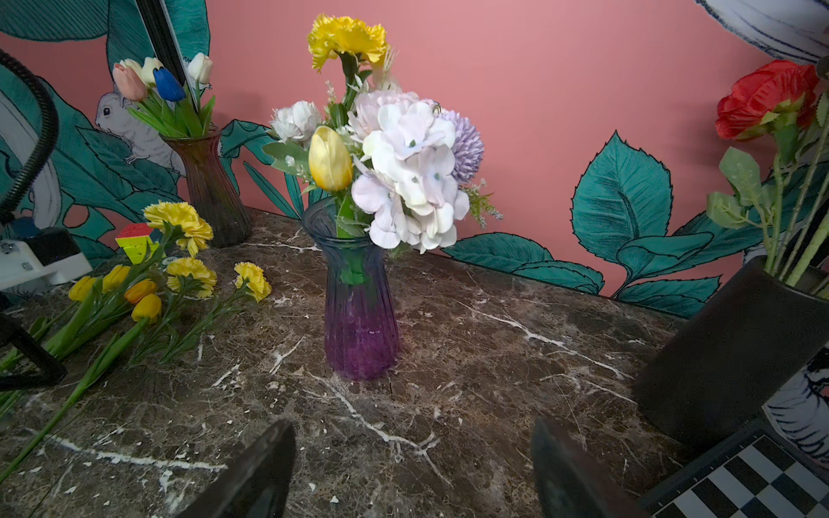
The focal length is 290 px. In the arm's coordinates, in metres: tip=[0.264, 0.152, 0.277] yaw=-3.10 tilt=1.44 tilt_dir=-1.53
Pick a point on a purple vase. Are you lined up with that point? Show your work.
Purple vase: pixel (360, 331)
Spot straight below the gripper: below the picture
Error right in the picture ≈ -0.060 m
Error up in the picture ≈ 0.201 m
Picture right, in the arm's axes = (cos(yaw), sin(yaw)) = (cos(-3.10), sin(-3.10)) = (-0.999, -0.042)
Picture up, in the arm's axes = (-sin(yaw), cos(yaw)) = (0.042, -0.999)
Move = error right · picture right + error up · picture up = -0.060 · (-0.999, -0.042) + 0.201 · (0.042, -0.999) = (0.068, -0.198) m
Goal = tip + move = (0.264, 0.152) + (0.068, -0.198) = (0.332, -0.046) m
Length of the move = √(0.068² + (-0.198)²) = 0.209 m
Lined up (within 0.02 m)? 0.209 ≥ 0.02, so no
